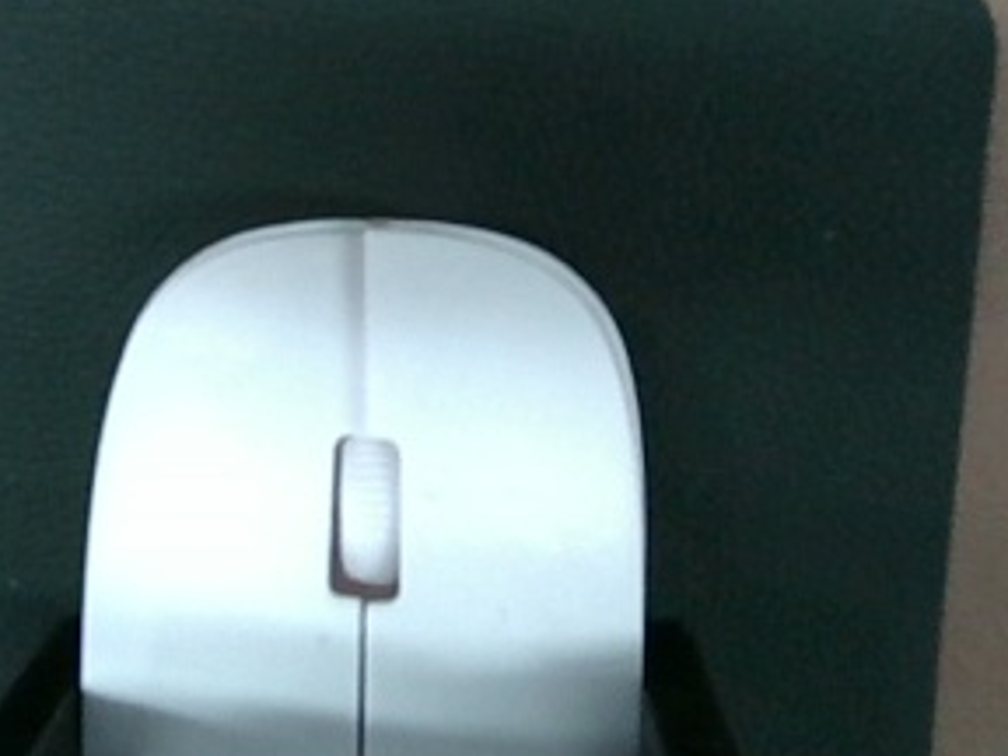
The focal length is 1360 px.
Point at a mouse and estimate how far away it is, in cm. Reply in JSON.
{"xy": [362, 610], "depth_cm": 13.1}
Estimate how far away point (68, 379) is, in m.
0.162
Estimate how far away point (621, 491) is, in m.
0.133
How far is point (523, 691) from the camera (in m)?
0.132
